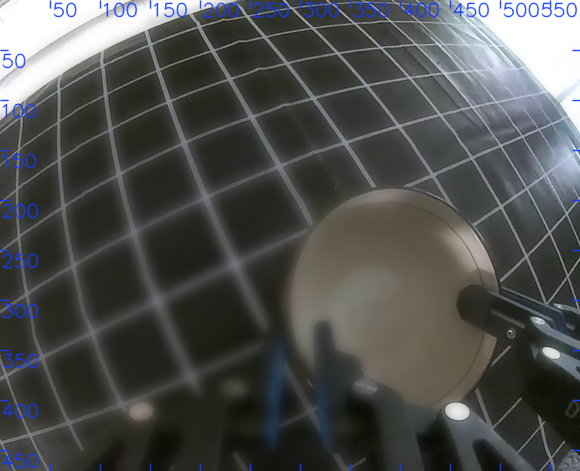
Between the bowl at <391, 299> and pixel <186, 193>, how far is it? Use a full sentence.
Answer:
Taking depth into account, pixel <186, 193> and the bowl at <391, 299> are 12.6 centimetres apart.
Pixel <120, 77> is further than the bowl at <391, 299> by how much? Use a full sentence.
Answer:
The additional distance from the camera to pixel <120, 77>, beyond the bowl at <391, 299>, is 5.5 centimetres.
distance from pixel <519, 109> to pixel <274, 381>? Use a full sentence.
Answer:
Pixel <519, 109> and pixel <274, 381> sit about 34.3 centimetres from each other.
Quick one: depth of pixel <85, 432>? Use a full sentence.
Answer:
Pixel <85, 432> appears at a camera distance of 11.4 centimetres.
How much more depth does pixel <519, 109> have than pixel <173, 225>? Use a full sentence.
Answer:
The depth offset of pixel <519, 109> relative to pixel <173, 225> is 7.2 centimetres.
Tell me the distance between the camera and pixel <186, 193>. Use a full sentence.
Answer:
Along the camera's viewing axis, pixel <186, 193> is 16.5 centimetres out.
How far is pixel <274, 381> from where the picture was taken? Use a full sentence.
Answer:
The estimated depth of pixel <274, 381> from the camera is 8.0 centimetres.
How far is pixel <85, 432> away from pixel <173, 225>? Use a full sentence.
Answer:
Going straight from pixel <85, 432> to pixel <173, 225> covers 13.7 centimetres.
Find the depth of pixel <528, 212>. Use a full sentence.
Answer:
The z-distance from the camera to pixel <528, 212> is 18.6 centimetres.
